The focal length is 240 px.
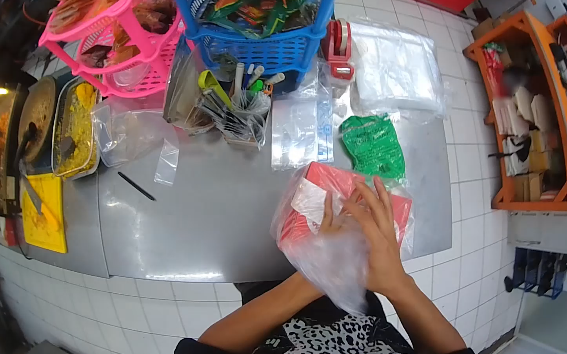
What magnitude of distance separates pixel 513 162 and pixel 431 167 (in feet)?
4.832

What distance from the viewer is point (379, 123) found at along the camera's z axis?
0.554 metres

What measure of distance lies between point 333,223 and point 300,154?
0.204m

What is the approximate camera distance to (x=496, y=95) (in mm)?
1280

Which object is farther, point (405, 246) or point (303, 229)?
point (405, 246)

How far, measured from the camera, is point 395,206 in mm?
433

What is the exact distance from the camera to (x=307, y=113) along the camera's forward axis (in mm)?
535

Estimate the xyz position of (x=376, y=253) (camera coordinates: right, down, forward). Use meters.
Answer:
(0.121, 0.104, 0.291)

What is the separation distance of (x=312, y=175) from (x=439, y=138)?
43.2 cm

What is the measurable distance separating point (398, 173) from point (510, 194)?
65.34 inches

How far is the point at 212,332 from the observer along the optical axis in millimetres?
326

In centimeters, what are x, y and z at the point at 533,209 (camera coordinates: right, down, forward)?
(194.3, 28.2, 110.0)

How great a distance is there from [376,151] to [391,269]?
33.5 centimetres

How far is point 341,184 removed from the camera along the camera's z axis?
408 millimetres

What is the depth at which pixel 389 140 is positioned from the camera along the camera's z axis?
54.8cm

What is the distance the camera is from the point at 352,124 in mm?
547

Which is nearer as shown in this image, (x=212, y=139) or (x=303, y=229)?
(x=303, y=229)

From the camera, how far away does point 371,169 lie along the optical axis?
55.4 cm

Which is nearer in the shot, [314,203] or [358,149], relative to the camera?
[314,203]

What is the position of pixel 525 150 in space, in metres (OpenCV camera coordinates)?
(1.930, -0.213, 1.191)

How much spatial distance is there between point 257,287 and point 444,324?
1.461 feet
